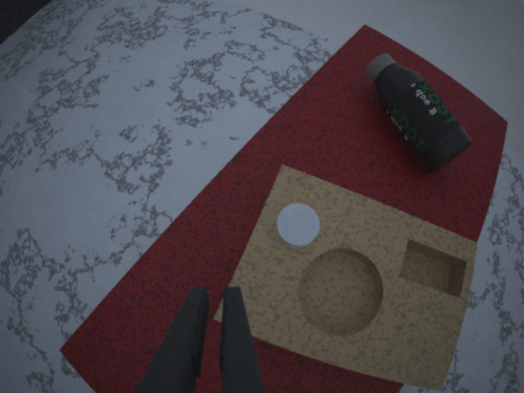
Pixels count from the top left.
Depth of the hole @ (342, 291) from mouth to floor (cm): 1.3 centimeters
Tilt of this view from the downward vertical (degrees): 21 deg
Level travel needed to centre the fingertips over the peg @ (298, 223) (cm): 5.7 centimeters
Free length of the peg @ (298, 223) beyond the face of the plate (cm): 0.7 centimeters
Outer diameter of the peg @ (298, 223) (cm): 2.4 centimeters
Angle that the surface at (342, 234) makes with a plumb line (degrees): 90 deg
